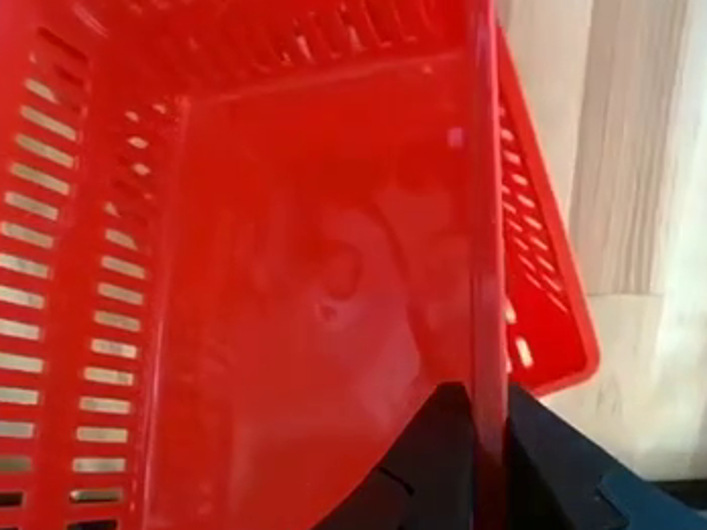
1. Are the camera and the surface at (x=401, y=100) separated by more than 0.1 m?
Yes.
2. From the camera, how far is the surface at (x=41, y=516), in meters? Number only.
0.157
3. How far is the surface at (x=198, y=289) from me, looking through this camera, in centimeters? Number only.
19.5
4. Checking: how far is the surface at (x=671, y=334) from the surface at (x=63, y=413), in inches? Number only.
9.1
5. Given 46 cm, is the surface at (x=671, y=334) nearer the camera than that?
Yes.
